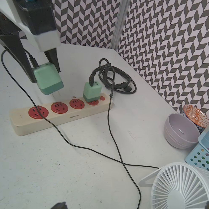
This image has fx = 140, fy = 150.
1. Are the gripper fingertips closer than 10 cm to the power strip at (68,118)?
No.
